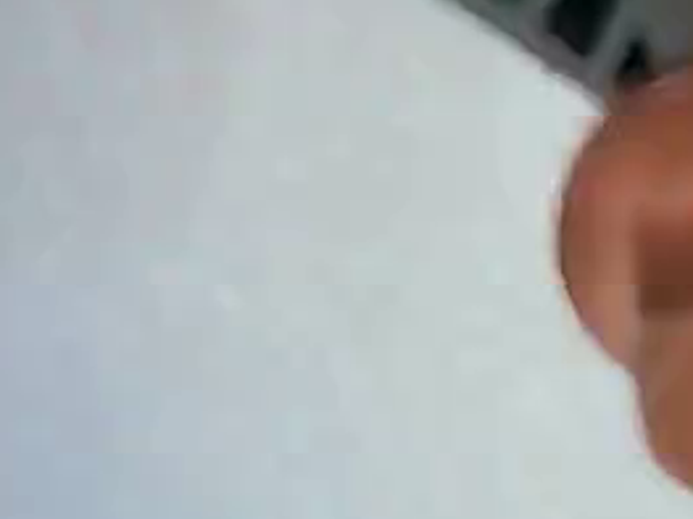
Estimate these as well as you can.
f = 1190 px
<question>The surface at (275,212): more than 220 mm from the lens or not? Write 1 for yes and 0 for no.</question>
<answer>0</answer>
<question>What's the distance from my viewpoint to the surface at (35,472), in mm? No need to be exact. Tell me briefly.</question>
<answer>Maybe 197 mm.</answer>
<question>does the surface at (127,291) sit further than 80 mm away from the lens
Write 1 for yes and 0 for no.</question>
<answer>1</answer>
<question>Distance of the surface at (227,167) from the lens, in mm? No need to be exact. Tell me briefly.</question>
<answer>I'd say 164 mm.</answer>
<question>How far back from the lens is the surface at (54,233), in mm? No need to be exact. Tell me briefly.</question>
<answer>Maybe 174 mm.</answer>
